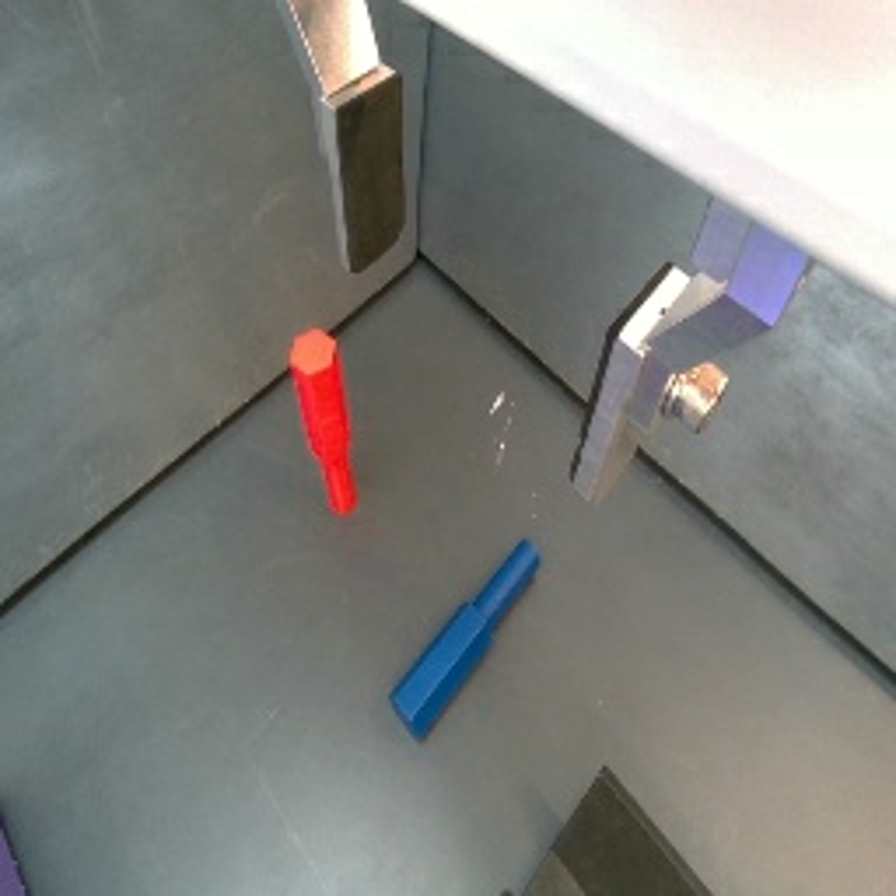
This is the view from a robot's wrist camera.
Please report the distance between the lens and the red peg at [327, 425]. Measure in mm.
279 mm

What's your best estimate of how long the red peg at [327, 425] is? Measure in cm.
9.8 cm

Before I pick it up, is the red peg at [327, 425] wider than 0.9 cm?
yes

